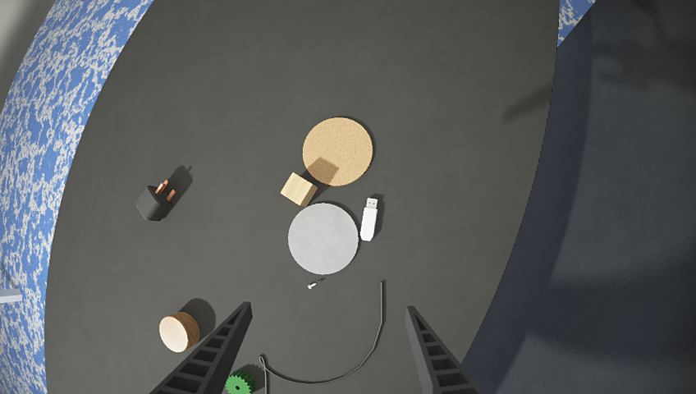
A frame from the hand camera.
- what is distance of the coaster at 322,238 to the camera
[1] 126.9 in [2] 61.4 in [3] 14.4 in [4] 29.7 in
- 3
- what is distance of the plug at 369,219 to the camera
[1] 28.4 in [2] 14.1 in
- 2
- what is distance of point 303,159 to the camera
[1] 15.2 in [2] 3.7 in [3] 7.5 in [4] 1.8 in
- 1
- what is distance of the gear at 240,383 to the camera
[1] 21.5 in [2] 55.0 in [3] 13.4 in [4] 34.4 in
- 3
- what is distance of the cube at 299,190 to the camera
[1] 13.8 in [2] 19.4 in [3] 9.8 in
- 1
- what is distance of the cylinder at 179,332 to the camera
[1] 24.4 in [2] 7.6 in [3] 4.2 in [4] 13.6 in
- 4
